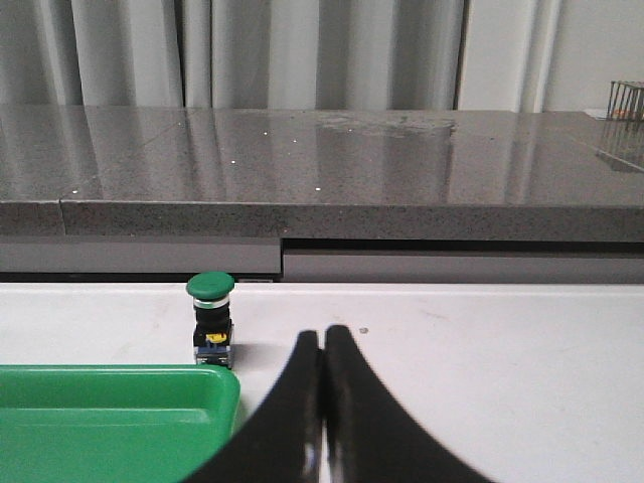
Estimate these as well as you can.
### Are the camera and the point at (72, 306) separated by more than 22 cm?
Yep.

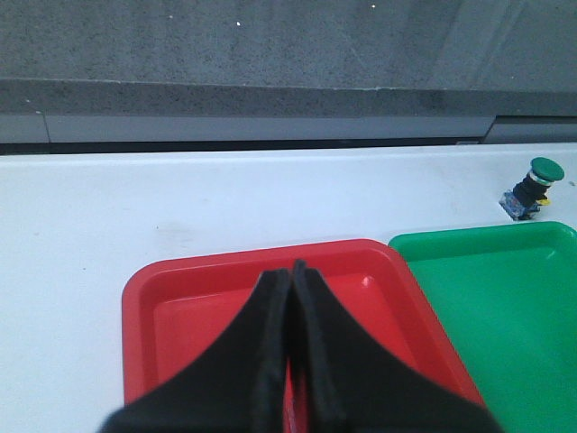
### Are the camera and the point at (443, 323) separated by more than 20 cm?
Yep.

